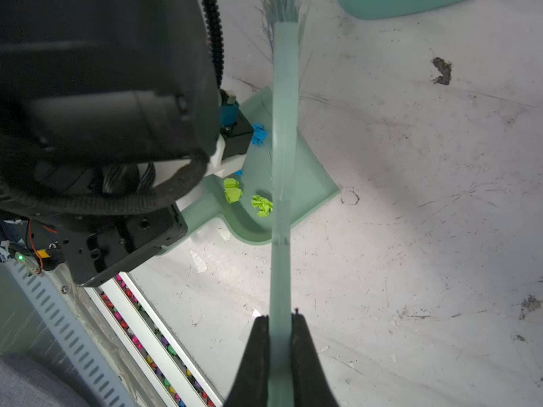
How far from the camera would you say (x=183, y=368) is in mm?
294

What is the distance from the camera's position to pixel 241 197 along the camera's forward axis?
0.918ft

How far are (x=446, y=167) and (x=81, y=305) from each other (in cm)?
47.5

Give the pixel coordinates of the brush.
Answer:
(284, 141)

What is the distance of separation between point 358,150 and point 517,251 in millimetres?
195

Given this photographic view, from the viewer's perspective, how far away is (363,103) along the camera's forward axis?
263 mm

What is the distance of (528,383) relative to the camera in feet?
0.778

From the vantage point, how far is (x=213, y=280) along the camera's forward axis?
285 mm

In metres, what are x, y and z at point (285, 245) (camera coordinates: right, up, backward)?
(0.006, -0.016, -0.096)

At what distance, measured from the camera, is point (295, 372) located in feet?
0.224

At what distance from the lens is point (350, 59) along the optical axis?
0.871 ft

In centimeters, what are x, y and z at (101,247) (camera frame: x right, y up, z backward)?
(-10.8, -2.6, -15.0)

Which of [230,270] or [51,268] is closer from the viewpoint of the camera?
[230,270]

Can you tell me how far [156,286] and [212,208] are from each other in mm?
126

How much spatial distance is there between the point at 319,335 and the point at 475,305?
17.1cm

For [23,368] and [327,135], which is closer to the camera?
[327,135]

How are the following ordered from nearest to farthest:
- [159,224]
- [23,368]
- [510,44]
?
[159,224], [510,44], [23,368]

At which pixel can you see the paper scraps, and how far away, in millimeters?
(262, 205), 273 millimeters

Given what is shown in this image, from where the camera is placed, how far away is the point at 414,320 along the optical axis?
253mm
